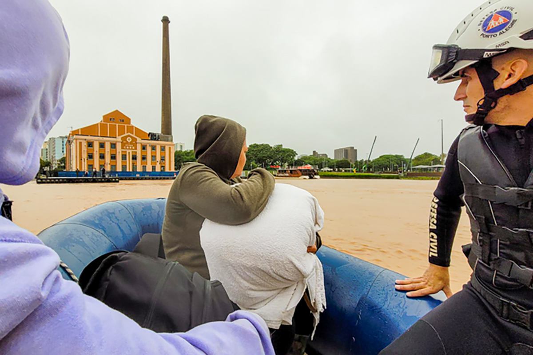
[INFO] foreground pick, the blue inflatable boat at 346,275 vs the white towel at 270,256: the white towel
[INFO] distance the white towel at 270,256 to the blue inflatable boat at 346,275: 0.53 m
